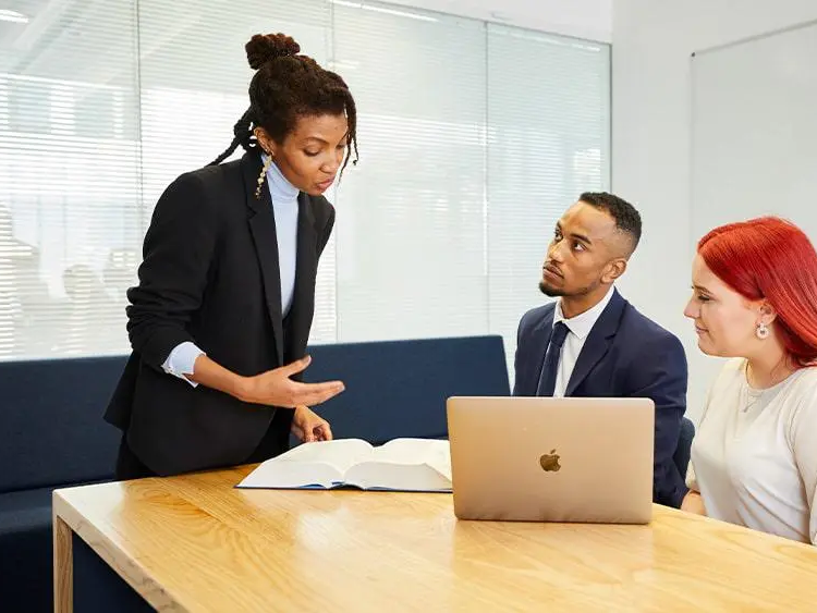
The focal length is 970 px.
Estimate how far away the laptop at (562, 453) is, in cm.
159.1
